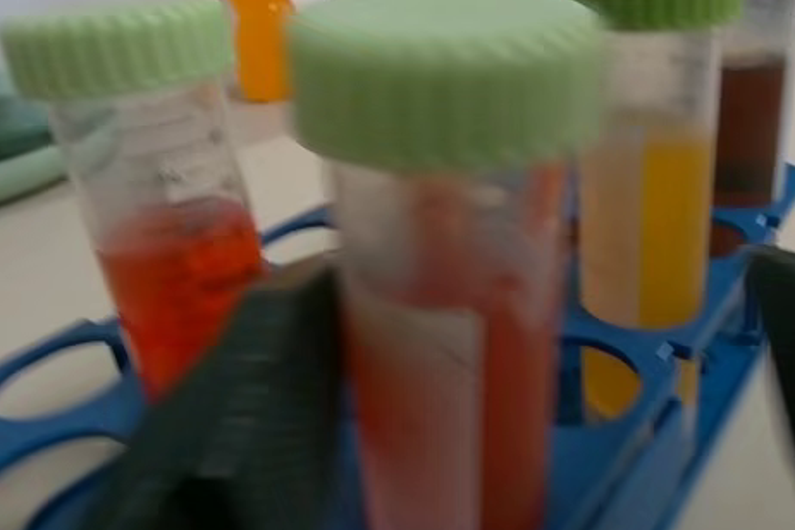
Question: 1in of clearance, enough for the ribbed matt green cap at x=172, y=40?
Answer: Yes.

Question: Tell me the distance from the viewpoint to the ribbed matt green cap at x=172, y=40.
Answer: About 10.3cm.

